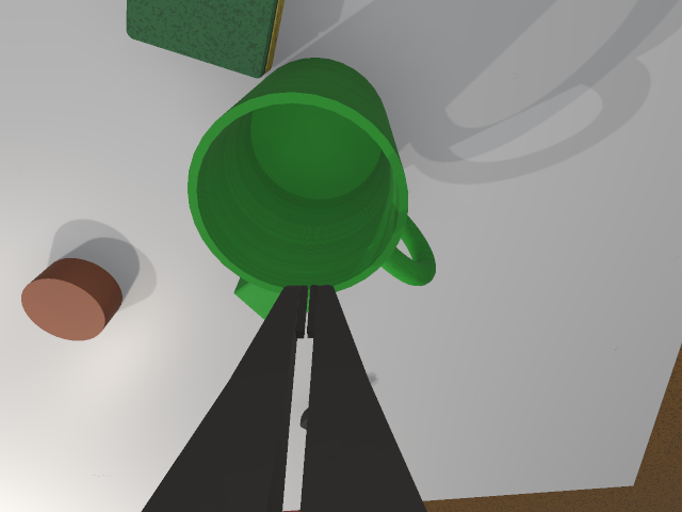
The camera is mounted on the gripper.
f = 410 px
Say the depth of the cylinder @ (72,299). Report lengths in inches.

9.5 inches

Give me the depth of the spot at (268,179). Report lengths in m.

0.213 metres

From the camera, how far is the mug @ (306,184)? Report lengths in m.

0.218 metres

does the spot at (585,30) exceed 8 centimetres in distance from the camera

Yes

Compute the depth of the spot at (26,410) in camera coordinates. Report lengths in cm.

33.1 centimetres

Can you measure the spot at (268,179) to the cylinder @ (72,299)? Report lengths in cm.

13.9 centimetres

